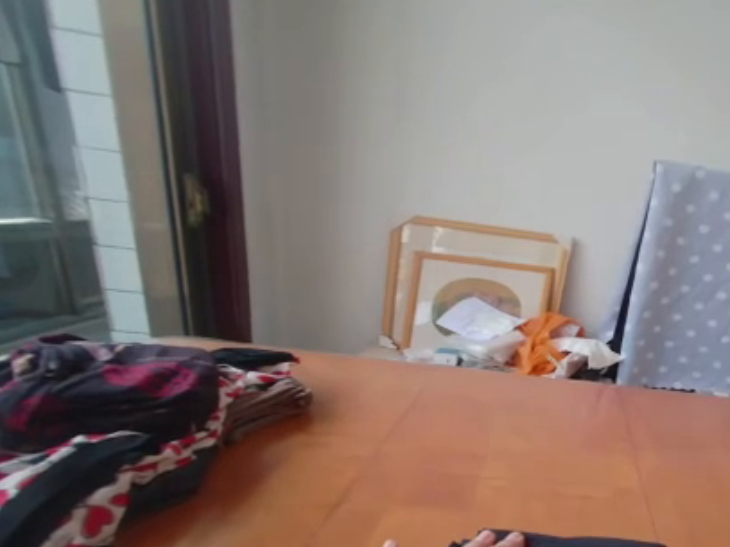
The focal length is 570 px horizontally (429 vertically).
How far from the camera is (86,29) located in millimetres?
1524

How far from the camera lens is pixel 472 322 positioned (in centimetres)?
160.3

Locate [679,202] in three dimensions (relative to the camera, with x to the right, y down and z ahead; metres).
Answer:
(0.690, -0.241, 1.235)

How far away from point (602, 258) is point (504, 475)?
3.998 feet

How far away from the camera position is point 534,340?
1427 millimetres

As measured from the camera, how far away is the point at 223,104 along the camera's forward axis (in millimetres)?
1535

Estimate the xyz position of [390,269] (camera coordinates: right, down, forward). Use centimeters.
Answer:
(7.6, -1.8, 176.5)

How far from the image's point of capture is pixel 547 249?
5.315 feet

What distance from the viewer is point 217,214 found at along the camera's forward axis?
159.5cm

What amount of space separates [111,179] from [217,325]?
45.5 centimetres

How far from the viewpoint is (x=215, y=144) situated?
154.6 centimetres

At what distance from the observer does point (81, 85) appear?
5.227 feet

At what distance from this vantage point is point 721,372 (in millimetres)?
1321

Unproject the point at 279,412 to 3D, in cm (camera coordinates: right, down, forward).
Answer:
(-10.0, 21.8, 73.9)
